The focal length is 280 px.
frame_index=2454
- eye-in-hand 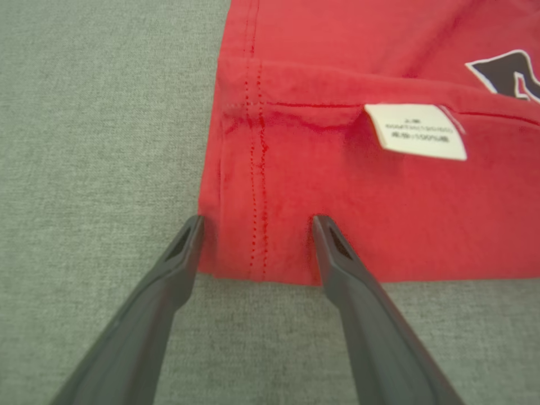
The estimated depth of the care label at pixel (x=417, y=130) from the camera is 3.4 inches.
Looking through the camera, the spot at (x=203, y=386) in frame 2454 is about 3.5 inches away.
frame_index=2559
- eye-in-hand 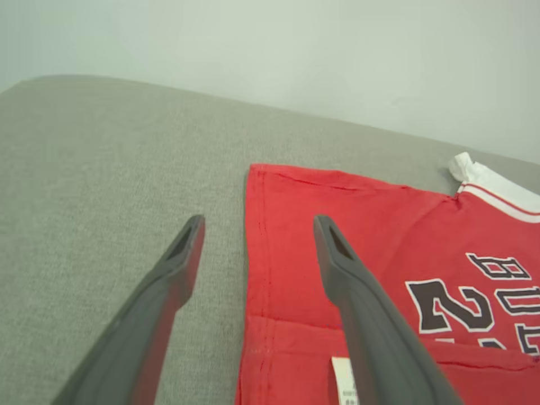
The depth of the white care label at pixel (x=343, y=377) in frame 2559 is 6.5 inches.
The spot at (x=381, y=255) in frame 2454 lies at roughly 4.1 inches from the camera.
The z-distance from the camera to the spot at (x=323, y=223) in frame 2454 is 3.9 inches.
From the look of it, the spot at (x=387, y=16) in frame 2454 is 6.2 inches from the camera.
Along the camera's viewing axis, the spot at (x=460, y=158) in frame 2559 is 13.7 inches out.
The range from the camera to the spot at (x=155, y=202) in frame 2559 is 8.9 inches.
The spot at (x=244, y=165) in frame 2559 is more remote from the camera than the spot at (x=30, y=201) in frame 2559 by 3.1 inches.
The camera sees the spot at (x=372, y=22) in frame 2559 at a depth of 18.7 inches.
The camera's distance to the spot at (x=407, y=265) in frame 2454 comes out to 4.1 inches.
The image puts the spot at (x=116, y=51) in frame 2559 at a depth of 18.7 inches.
